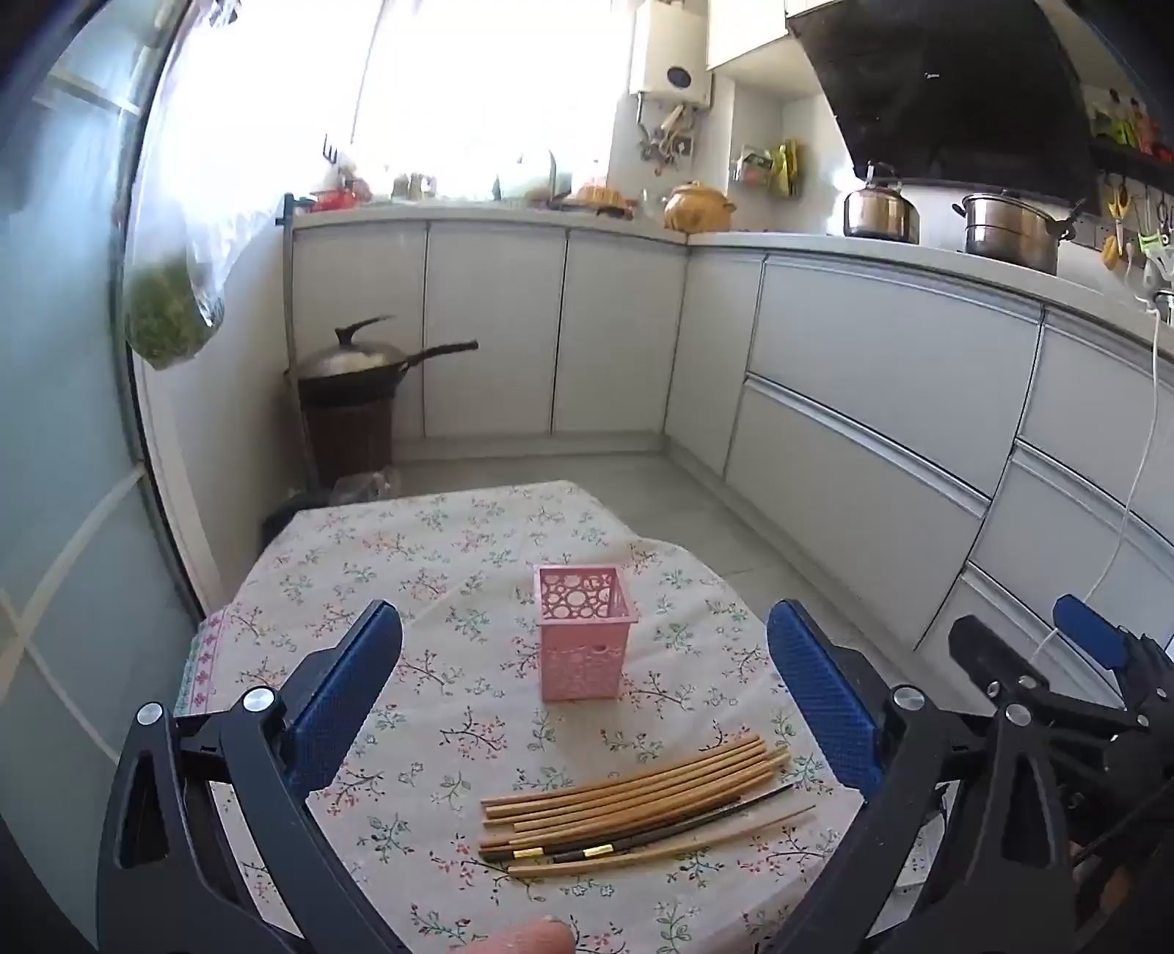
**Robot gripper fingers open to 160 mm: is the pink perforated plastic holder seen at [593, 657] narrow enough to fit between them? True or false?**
true

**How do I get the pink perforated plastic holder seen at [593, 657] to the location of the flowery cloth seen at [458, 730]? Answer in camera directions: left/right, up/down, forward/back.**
left: 112 mm, then down: 64 mm, then back: 23 mm

